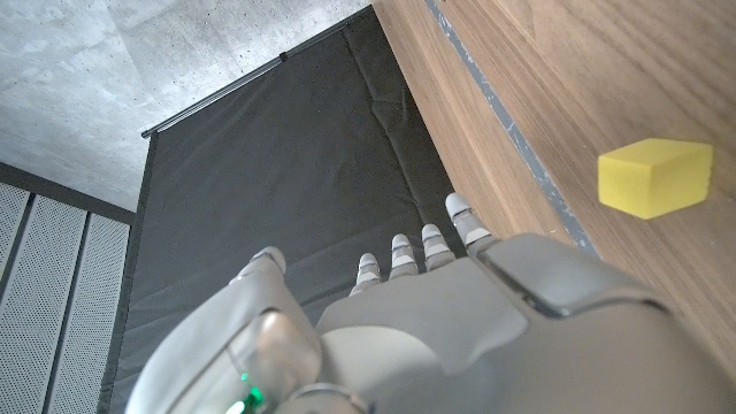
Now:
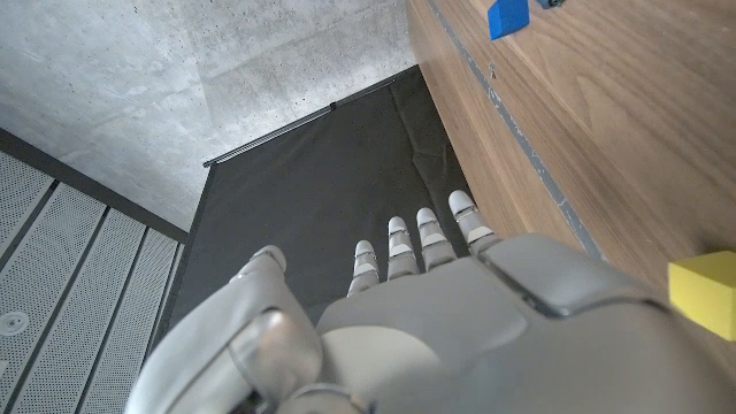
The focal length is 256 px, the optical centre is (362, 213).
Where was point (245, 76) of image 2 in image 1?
[174, 24]
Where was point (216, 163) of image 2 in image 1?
[157, 132]
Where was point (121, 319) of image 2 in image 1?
[76, 313]
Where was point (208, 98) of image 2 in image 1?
[133, 53]
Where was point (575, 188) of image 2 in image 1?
[521, 108]
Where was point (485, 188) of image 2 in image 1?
[444, 130]
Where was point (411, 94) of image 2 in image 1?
[366, 38]
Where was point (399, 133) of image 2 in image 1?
[356, 83]
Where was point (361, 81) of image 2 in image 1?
[312, 26]
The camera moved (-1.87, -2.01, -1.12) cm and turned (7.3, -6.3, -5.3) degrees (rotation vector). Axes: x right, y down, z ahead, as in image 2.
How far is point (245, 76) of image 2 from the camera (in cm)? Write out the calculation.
Match in image 1: (174, 24)
Lens distortion: small, but non-square pixels can throw off triangulation
Depth ≈ 91.4 cm
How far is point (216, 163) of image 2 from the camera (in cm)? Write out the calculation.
Match in image 1: (157, 132)
Lens distortion: small
Without the rotation = (157, 132) rotated by (-7.3, 6.3, 5.3) degrees = (211, 156)
Disparity in y = 156 - 163 = -7 px, too small to triangulate
Depth ≈ 104.3 cm
